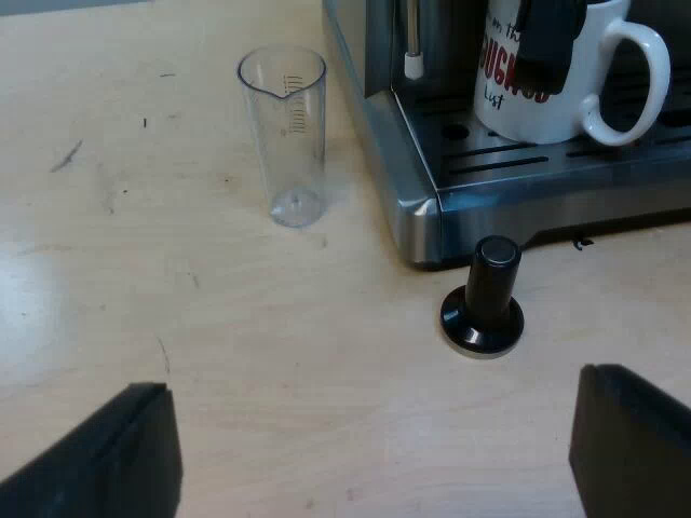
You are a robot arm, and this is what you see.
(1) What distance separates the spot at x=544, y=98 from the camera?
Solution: 39.4 cm
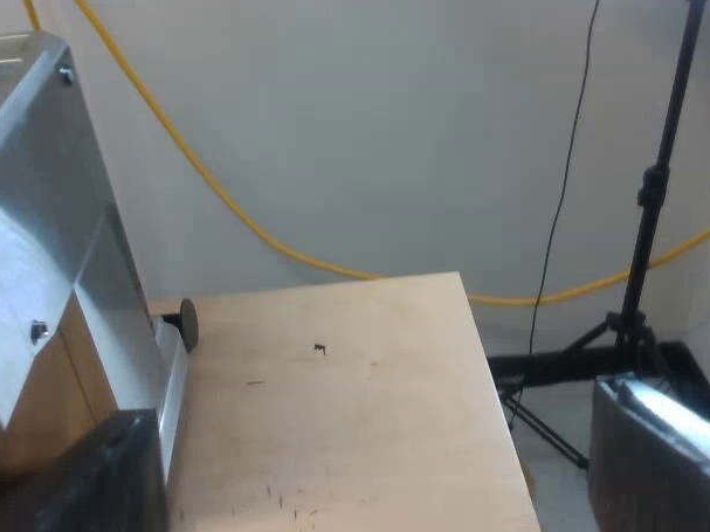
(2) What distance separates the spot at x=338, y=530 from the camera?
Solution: 53.6 cm
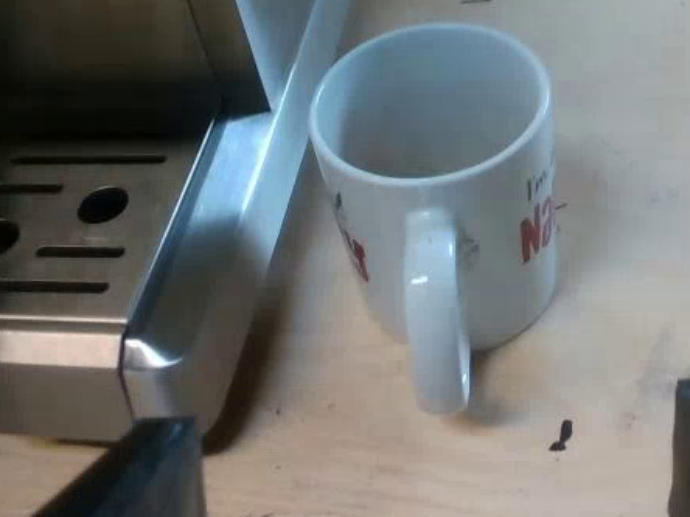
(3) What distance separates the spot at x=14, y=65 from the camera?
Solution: 39.7 cm
